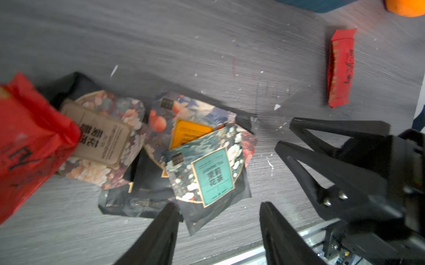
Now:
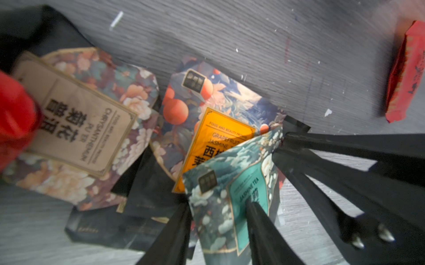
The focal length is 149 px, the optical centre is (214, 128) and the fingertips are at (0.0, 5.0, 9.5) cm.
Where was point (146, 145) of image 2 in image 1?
[141, 146]
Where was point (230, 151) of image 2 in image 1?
[194, 141]
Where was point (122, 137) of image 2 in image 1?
[125, 141]
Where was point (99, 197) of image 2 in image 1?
[114, 180]
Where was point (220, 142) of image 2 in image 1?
[189, 139]
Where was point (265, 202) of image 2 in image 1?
[229, 178]
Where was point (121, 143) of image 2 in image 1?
[124, 145]
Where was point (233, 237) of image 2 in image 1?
[199, 195]
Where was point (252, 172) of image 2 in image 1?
[217, 157]
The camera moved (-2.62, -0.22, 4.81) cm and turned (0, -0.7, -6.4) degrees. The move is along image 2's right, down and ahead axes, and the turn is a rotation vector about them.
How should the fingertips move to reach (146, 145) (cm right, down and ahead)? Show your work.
Same point in image 1: (141, 146)
Lens distortion: small
Corrected for the turn = (141, 146) rotated by (0, 0.7, 6.4) degrees = (142, 138)
Parallax in y = 138 - 145 = -7 px, too small to triangulate
Depth ≈ 8.4 cm
Right of the camera = (x - centre x) * depth / focal length = (146 - 214) * 8.4 / 149 = -3.8 cm
Down from the camera = (y - centre y) * depth / focal length = (145 - 128) * 8.4 / 149 = 1.0 cm
Offset = (right, down, depth) - fingertips = (-3.8, 1.0, 8.4) - (0.0, 5.0, 9.5) = (-3.8, -4.0, -1.1) cm
Between the fingers? no
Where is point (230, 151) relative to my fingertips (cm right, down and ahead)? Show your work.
Same point in image 1: (194, 141)
Lens distortion: small
Corrected for the turn = (194, 141) rotated by (0, 0.7, 6.4) degrees = (195, 139)
Parallax in x = 195 - 230 = -35 px
Pixels from centre = 195 - 214 = -19 px
Depth = (focal length * move right - pixels from centre * move ahead) / parallax = (149 * (-2.62) - (-19) * 4.81) / (-35) = (-390.38 - (-91.39)) / (-35) = -298.99 / (-35) = 8.5 cm
Right of the camera = (x - centre x) * depth / focal length = (230 - 214) * 8.5 / 149 = 0.9 cm
Down from the camera = (y - centre y) * depth / focal length = (151 - 128) * 8.5 / 149 = 1.3 cm
Offset = (right, down, depth) - fingertips = (0.9, 1.3, 8.5) - (0.0, 5.0, 9.5) = (0.9, -3.7, -1.0) cm
Between the fingers? no
